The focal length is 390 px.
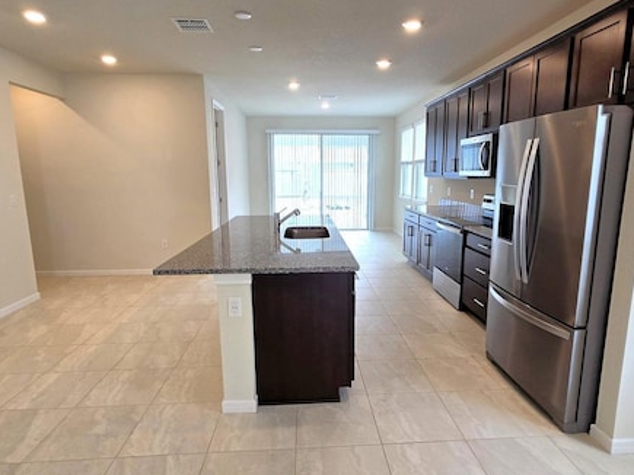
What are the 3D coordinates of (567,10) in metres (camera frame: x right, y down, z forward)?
(1.88, -1.69, 2.89)

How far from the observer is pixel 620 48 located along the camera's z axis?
2243mm

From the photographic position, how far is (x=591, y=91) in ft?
8.13

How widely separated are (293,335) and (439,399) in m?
0.99

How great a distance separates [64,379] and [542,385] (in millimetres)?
3038

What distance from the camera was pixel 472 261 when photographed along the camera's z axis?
141 inches

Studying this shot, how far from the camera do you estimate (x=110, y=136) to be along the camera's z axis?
4.98 m

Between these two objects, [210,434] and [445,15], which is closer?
[210,434]

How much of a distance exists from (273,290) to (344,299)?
0.42m

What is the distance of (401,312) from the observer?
3829 millimetres

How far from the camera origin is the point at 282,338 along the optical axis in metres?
2.26

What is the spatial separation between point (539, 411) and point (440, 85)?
4.53 metres

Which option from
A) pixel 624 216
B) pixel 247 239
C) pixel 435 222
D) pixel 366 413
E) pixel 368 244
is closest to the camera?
pixel 624 216

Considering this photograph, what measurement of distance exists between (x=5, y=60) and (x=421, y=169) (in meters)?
5.92

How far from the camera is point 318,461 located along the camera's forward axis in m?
1.85

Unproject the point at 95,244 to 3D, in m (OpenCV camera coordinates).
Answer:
(-2.95, 0.09, 5.19)

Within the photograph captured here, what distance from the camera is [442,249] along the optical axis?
4.30m

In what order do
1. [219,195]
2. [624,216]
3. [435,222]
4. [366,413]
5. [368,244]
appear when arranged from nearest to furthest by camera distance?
[624,216] < [366,413] < [435,222] < [219,195] < [368,244]

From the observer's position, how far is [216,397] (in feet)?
7.92

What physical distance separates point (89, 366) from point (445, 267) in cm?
342

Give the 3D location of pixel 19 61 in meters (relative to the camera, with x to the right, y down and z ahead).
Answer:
(-3.09, -1.83, 4.11)

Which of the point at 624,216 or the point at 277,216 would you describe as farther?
the point at 277,216

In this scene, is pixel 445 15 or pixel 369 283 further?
pixel 369 283
